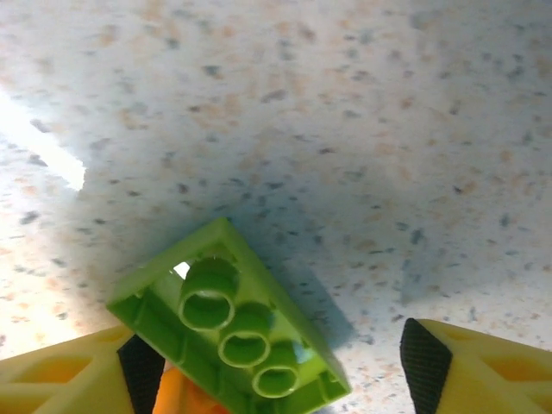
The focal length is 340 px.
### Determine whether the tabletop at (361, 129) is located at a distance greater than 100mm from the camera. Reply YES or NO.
NO

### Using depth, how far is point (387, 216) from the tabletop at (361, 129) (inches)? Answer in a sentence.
The straight-line distance between point (387, 216) and the tabletop at (361, 129) is 1.0in.

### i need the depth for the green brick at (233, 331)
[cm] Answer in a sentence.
The green brick at (233, 331) lies at roughly 8.3cm from the camera.

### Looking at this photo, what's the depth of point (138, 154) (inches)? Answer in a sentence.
Point (138, 154) has a depth from the camera of 2.9in.

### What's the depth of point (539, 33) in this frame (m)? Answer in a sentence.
The depth of point (539, 33) is 0.074m.

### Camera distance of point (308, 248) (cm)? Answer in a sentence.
Point (308, 248) sits 9.0cm from the camera.

